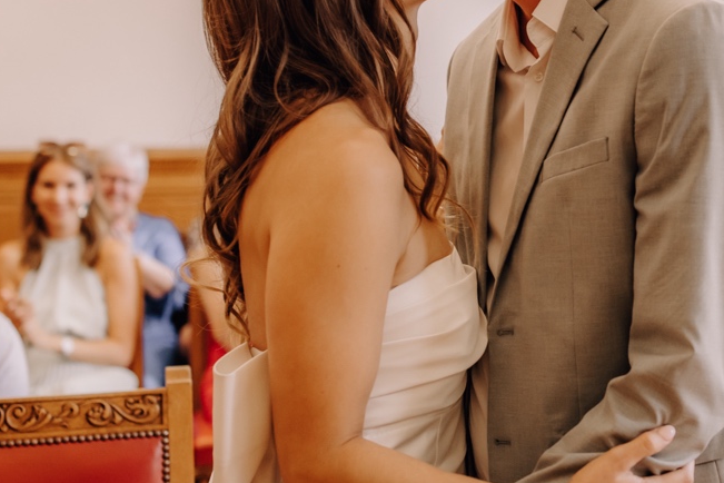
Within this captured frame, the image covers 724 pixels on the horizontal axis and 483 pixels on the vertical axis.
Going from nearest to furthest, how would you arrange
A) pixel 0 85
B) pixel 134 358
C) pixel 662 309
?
pixel 662 309, pixel 134 358, pixel 0 85

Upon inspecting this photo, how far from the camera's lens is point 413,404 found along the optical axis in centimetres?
156

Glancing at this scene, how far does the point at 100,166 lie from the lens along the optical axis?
561 cm

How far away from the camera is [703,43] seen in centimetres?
143

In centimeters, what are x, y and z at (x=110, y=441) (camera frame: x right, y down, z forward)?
(-42, 33, 229)

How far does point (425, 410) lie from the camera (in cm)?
158

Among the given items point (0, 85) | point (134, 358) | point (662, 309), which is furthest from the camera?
point (0, 85)

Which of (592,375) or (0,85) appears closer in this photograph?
(592,375)

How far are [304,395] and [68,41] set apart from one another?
5382mm

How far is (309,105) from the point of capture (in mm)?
1507

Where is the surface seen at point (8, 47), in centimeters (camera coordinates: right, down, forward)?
(-168, -93, 650)

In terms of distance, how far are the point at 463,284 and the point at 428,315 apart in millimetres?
75

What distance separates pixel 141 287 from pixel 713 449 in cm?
361

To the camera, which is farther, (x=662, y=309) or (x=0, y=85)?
(x=0, y=85)

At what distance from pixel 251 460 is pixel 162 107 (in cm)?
522

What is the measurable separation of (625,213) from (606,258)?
57 mm

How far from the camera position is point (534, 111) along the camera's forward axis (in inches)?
64.5

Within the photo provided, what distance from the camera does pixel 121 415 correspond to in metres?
2.31

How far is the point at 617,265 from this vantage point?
1.51 meters

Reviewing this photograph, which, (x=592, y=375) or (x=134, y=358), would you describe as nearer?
(x=592, y=375)

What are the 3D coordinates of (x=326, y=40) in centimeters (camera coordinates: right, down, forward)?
(-4, -23, 154)

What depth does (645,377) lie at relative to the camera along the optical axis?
1.43 metres

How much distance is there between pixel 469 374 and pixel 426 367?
13 cm
